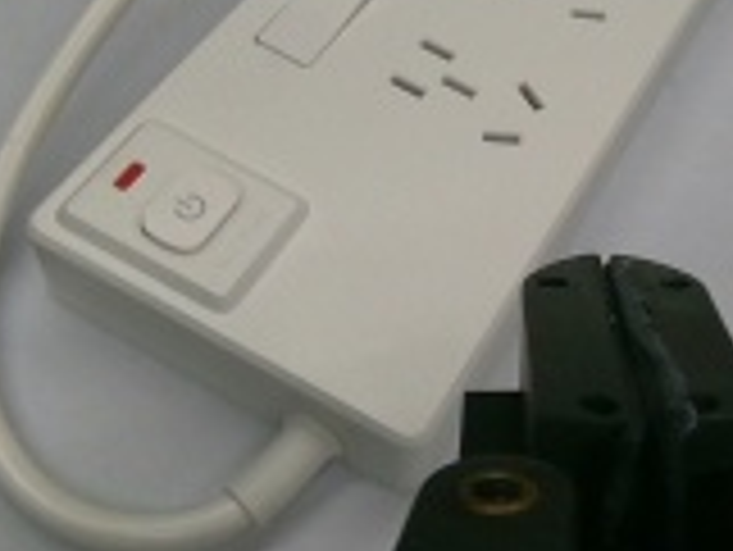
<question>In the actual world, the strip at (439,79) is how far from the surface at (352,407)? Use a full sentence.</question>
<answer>The straight-line distance between the strip at (439,79) and the surface at (352,407) is 7.9 cm.</answer>
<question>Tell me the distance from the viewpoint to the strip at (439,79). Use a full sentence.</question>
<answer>The distance from the camera to the strip at (439,79) is 21.6 cm.</answer>
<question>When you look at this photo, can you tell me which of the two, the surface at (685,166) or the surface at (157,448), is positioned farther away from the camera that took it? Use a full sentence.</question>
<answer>Of the surface at (685,166) and the surface at (157,448), the camera is farther from the surface at (685,166).</answer>
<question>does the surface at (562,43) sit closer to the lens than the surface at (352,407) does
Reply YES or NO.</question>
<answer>NO</answer>
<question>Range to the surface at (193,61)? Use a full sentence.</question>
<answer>The surface at (193,61) has a depth from the camera of 21.6 cm.</answer>
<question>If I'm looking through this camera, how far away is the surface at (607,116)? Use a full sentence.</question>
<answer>Along the camera's viewing axis, the surface at (607,116) is 21.4 cm out.</answer>
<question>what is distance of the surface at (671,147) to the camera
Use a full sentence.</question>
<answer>Seen from the camera, the surface at (671,147) lies at a depth of 24.1 cm.</answer>
